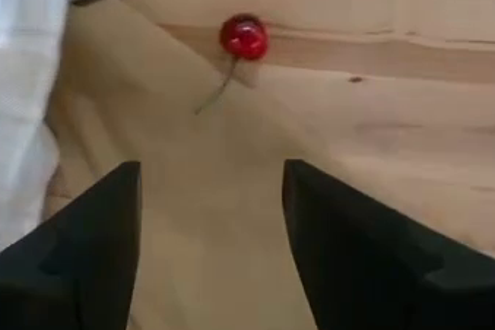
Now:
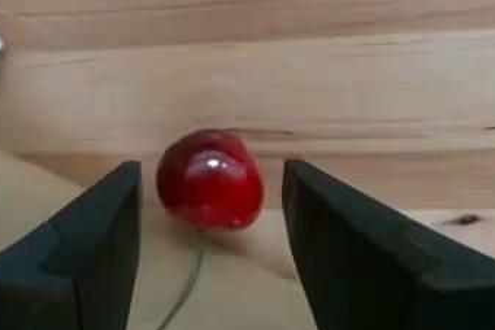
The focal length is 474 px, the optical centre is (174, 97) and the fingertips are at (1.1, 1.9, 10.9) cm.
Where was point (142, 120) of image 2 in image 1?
[211, 9]
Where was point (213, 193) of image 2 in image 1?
[246, 41]
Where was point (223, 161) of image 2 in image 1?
[252, 28]
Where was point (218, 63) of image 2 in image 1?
out of view
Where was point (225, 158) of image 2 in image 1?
[254, 26]
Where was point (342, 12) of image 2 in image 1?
out of view
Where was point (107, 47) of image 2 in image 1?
out of view
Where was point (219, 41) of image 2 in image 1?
out of view
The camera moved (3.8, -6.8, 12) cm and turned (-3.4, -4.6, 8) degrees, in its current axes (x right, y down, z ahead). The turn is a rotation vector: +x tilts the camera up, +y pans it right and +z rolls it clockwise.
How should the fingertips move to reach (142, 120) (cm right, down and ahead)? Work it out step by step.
In image 1: (211, 9)
Lens distortion: small
With the camera's turn undone = (211, 9) rotated by (3.4, 4.6, -8) degrees = (235, -28)
Parallax in y = -28 - 120 = -148 px
Pixels from centre = -28 - 97 = -125 px
Depth = (focal length * move down - pixels from centre * move ahead) / parallax = (474 * (-6.8) - (-125) * 12) / (-148) = (-3223.2 - (-1500)) / (-148) = -1723.2 / (-148) = 11.6 cm
Right of the camera = (x - centre x) * depth / focal length = (142 - 174) * 11.6 / 474 = -0.8 cm
Down from the camera = (y - centre y) * depth / focal length = (120 - 97) * 11.6 / 474 = 0.6 cm
From the fingertips = (right, down, depth) - fingertips = (-0.8, 0.6, 11.6) - (1.1, 1.9, 10.9) = (-1.9, -1.3, 0.7) cm
If I closed now, would that point be between the fingertips? maybe
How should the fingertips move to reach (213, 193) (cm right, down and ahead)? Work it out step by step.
In image 1: (246, 41)
Lens distortion: small
With the camera's turn undone = (246, 41) rotated by (3.4, 4.6, -8) degrees = (276, -1)
Parallax in y = -1 - 193 = -194 px
Pixels from centre = -1 - 97 = -98 px
Depth = (focal length * move down - pixels from centre * move ahead) / parallax = (474 * (-6.8) - (-98) * 12) / (-194) = (-3223.2 - (-1176)) / (-194) = -2047.2 / (-194) = 10.6 cm
Right of the camera = (x - centre x) * depth / focal length = (213 - 174) * 10.6 / 474 = 0.9 cm
Down from the camera = (y - centre y) * depth / focal length = (193 - 97) * 10.6 / 474 = 2.1 cm
From the fingertips = (right, down, depth) - fingertips = (0.9, 2.1, 10.6) - (1.1, 1.9, 10.9) = (-0.2, 0.2, -0.3) cm
If I closed now, would that point be between the fingertips? yes
